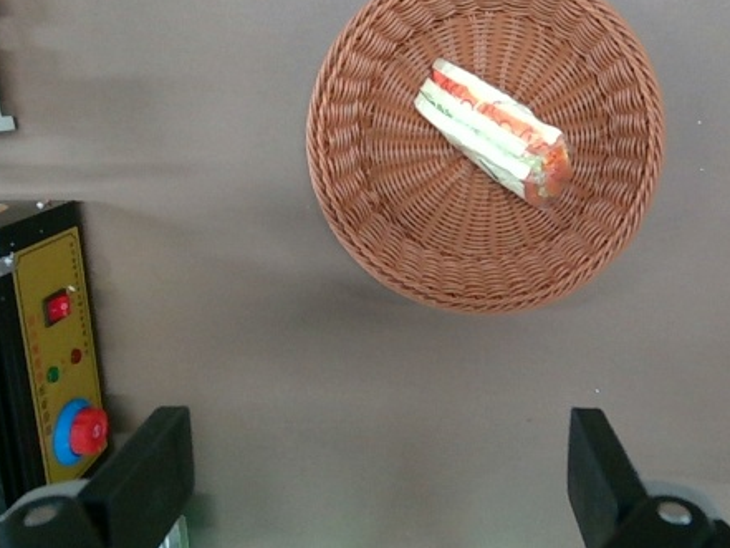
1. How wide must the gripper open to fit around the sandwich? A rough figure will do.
Approximately 56 mm
